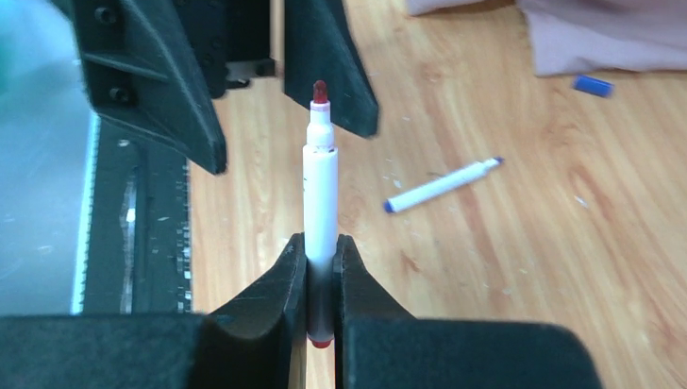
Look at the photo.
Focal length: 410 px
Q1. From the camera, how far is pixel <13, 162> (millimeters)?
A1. 501 mm.

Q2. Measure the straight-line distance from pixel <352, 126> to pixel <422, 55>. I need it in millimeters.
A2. 295 mm.

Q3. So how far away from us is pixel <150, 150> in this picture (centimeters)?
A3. 45.7 cm.

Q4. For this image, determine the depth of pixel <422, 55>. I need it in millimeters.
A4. 425 mm.

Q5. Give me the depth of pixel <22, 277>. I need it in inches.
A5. 16.9 in.

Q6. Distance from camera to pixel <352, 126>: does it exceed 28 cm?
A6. No.

